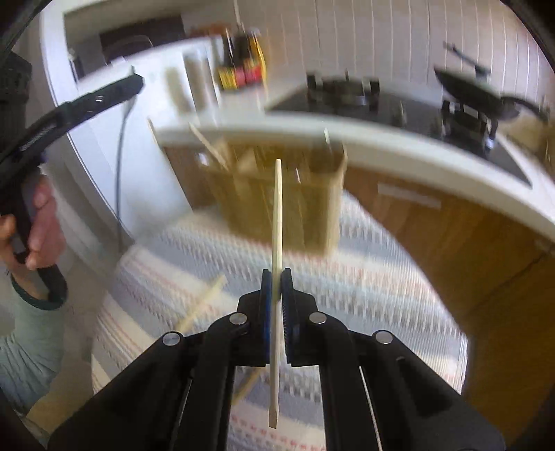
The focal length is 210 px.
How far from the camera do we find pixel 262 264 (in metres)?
0.33

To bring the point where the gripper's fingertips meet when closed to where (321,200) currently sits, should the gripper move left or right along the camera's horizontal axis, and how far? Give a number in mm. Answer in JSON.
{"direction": "right", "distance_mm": 51}

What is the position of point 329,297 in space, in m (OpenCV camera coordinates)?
(0.072, 0.098, 0.276)

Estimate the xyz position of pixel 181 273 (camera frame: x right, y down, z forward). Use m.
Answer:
(-0.165, 0.082, 0.338)

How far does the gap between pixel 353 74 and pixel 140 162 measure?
859mm

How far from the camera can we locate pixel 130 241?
0.57m

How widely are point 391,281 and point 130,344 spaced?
0.43 metres

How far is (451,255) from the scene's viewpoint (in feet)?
1.42

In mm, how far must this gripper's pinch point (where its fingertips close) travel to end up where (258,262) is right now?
206

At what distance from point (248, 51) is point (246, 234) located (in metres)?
0.76

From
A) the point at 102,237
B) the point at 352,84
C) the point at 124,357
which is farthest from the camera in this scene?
the point at 102,237

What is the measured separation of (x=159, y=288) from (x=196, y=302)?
8.5 centimetres

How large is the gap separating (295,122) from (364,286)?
1.117 ft

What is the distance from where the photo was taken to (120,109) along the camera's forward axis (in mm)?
398

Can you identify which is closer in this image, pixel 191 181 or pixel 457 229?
pixel 457 229

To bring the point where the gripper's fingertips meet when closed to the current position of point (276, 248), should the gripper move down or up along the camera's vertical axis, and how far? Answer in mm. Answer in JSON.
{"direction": "up", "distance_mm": 24}

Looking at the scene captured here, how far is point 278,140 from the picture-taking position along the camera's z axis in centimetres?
28.5

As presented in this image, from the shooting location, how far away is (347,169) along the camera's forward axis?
0.41m

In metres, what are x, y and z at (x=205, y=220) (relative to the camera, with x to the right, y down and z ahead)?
(-0.142, -0.012, 0.411)

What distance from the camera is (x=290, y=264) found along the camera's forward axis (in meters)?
0.32

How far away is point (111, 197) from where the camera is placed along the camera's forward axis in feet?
1.53

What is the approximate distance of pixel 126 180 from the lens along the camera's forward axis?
0.50m

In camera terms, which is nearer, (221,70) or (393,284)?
(393,284)

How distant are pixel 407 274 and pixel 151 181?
0.70 metres

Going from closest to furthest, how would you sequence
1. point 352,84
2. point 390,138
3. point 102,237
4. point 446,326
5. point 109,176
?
point 446,326 → point 390,138 → point 109,176 → point 352,84 → point 102,237

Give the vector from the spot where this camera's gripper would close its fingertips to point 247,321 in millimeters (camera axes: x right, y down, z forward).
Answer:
(-12, -1, -54)

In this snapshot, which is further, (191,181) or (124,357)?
(191,181)
